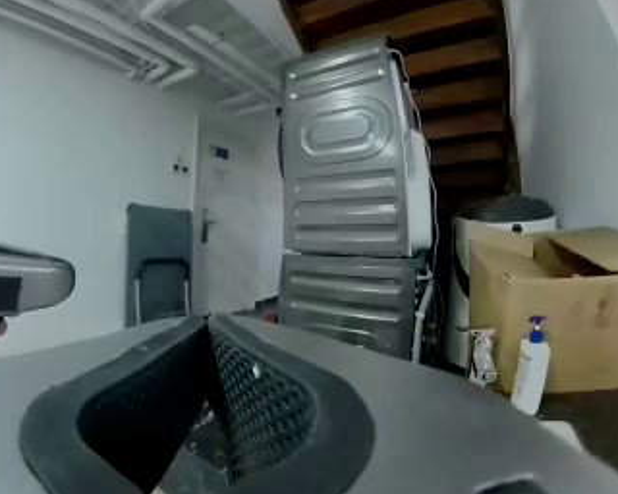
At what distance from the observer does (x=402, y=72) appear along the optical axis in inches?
43.11

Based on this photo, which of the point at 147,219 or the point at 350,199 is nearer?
the point at 350,199

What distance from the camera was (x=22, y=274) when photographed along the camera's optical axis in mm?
95

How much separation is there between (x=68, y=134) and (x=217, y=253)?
1.85m

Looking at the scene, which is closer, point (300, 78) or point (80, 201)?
point (300, 78)

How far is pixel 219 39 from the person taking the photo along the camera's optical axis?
164.2 centimetres

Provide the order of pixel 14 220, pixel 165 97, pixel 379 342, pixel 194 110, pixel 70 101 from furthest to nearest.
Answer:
pixel 194 110 > pixel 165 97 > pixel 70 101 > pixel 14 220 > pixel 379 342

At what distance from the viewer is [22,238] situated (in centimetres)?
120.6

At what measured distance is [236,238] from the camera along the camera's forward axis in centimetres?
321.0

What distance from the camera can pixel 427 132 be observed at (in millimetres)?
2160

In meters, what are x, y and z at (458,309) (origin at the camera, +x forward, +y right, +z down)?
(1.572, 0.774, 0.336)

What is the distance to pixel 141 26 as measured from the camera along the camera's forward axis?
4.603 ft

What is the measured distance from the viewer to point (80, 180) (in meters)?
1.52

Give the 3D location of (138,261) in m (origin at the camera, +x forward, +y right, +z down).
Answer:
(1.837, -1.172, 0.151)

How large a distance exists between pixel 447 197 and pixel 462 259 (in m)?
1.23

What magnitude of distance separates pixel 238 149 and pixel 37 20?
2.42 meters

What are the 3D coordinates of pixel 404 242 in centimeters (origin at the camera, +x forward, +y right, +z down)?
(101.9, 31.6, -1.0)

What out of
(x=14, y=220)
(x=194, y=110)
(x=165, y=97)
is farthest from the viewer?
(x=194, y=110)

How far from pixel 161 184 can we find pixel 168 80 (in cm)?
92.6

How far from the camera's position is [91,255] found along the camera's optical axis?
1659 millimetres

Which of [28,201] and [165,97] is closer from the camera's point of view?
[28,201]

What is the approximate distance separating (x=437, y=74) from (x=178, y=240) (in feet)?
7.32

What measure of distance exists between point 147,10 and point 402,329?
2.07 metres
